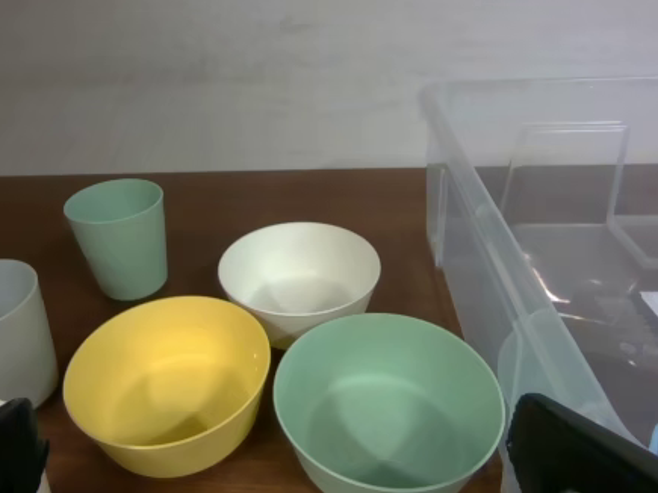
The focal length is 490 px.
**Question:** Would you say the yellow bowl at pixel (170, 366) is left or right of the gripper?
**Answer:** That's left.

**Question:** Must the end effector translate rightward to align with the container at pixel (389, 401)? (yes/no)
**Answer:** yes

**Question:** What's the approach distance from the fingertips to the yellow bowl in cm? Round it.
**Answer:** It's 18cm.

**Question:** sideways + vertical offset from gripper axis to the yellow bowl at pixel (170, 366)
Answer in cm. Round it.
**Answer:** The gripper should go 7cm left and 13cm down.

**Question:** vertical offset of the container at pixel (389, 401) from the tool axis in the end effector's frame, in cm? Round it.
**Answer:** Move 15cm down.

